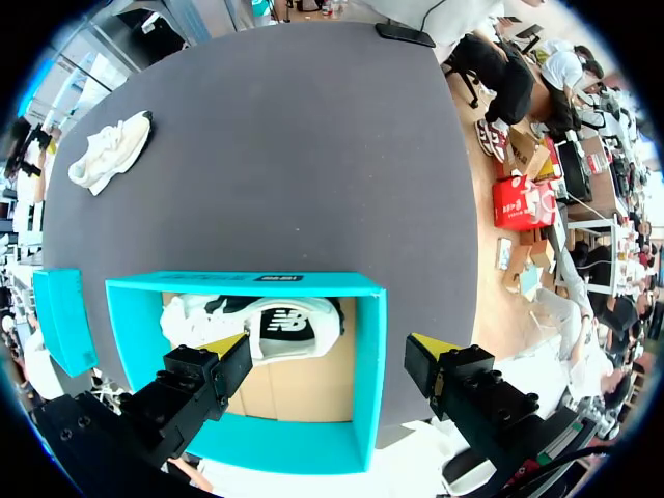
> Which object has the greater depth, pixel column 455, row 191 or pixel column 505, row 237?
pixel column 505, row 237
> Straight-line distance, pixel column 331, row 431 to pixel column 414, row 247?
36.4 cm
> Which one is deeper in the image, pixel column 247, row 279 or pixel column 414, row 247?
pixel column 414, row 247
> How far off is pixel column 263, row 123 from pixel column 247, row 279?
27.3 cm
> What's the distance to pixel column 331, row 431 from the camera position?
30.7 cm
